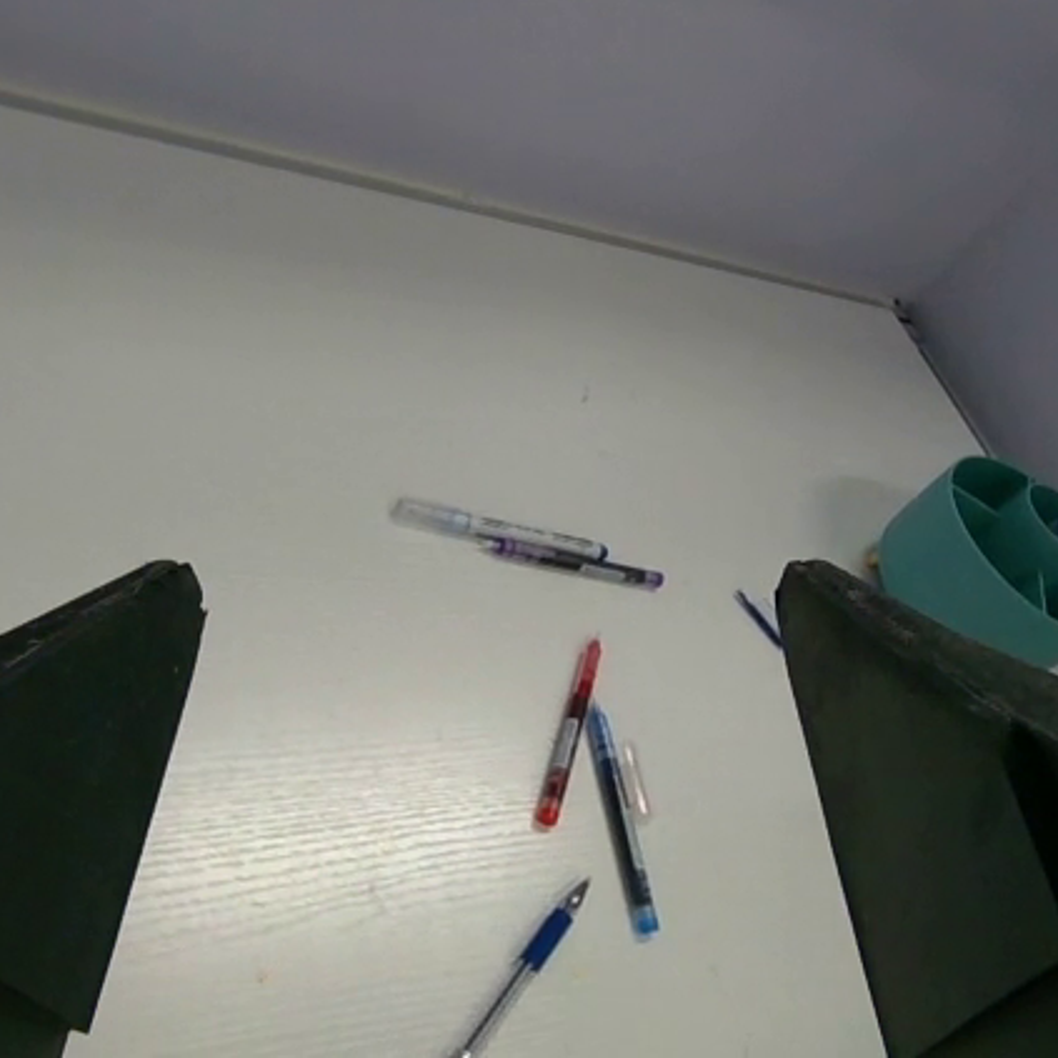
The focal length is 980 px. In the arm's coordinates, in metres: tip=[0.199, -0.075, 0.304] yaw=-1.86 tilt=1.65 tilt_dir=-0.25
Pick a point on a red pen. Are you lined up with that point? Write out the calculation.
Red pen: pixel (554, 789)
Where the gripper would land if lowered vertically: (152, 1048)
Error right in the image ≈ 0.159 m
Error up in the image ≈ 0.129 m
Image right, in the arm's axes = (cos(yaw), sin(yaw)) = (cos(-1.86), sin(-1.86)) = (-0.285, -0.958)
Image up, in the arm's axes = (-sin(yaw), cos(yaw)) = (0.958, -0.285)
Move = error right × image right + error up × image up = 0.159 × (-0.285, -0.958) + 0.129 × (0.958, -0.285) = (0.078, -0.189) m
Goal = tip + move = (0.199, -0.075) + (0.078, -0.189) = (0.277, -0.264) m
Distance to move = √(0.078² + (-0.189)²) = 0.204 m
Lined up (within 0.02 m)? 0.204 ≥ 0.02, so no
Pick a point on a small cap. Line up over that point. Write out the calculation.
Small cap: pixel (636, 796)
Where the gripper would land if lowered vertically: (152, 1048)
Error right in the image ≈ 0.208 m
Error up in the image ≈ 0.136 m
Image right, in the arm's axes = (cos(yaw), sin(yaw)) = (cos(-1.86), sin(-1.86)) = (-0.285, -0.958)
Image up, in the arm's axes = (-sin(yaw), cos(yaw)) = (0.958, -0.285)
Move = error right × image right + error up × image up = 0.208 × (-0.285, -0.958) + 0.136 × (0.958, -0.285) = (0.071, -0.238) m
Goal = tip + move = (0.199, -0.075) + (0.071, -0.238) = (0.270, -0.313) m
Distance to move = √(0.071² + (-0.238)²) = 0.248 m
Lined up already (within 0.02 m)? 0.248 ≥ 0.02, so no
